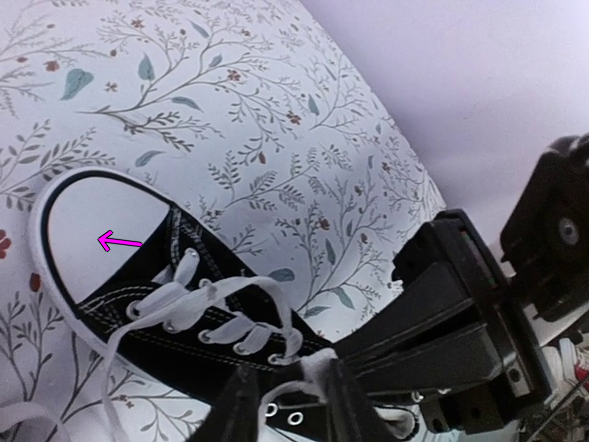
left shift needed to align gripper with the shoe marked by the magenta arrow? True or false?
true
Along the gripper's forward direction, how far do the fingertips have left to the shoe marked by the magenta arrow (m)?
0.039 m
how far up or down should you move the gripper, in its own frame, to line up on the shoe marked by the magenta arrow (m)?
up 0.028 m
